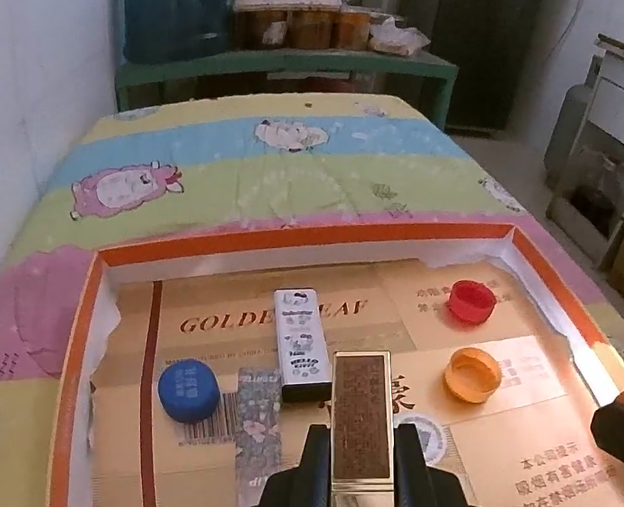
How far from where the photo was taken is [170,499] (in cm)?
15.3

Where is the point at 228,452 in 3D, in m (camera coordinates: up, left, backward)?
(-0.088, 0.040, -0.171)

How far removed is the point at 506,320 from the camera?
250 millimetres

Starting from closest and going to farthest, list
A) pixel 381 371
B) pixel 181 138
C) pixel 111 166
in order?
pixel 381 371
pixel 111 166
pixel 181 138

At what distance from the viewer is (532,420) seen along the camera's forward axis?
190 millimetres

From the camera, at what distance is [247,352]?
8.69 inches

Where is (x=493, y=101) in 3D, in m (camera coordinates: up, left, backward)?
(0.857, -0.933, -2.010)

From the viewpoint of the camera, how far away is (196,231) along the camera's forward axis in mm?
317

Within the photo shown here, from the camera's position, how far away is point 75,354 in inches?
7.30

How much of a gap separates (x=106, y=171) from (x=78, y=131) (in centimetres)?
22.8

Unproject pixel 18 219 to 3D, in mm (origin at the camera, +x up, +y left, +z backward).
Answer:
(48, 296, -347)

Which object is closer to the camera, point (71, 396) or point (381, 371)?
point (381, 371)

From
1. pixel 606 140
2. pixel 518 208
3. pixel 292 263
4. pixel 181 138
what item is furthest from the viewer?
pixel 606 140

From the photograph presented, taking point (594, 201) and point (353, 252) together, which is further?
point (594, 201)

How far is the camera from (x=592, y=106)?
113.9 cm

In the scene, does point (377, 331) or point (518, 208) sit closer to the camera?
point (377, 331)

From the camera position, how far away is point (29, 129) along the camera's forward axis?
1.246 feet

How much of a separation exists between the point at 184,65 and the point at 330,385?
0.851m

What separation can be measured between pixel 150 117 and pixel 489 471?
584 millimetres

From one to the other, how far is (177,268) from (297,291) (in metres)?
0.081

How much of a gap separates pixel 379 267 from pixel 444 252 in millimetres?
50

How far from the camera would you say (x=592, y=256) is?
1.231 m

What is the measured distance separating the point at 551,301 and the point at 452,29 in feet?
6.224
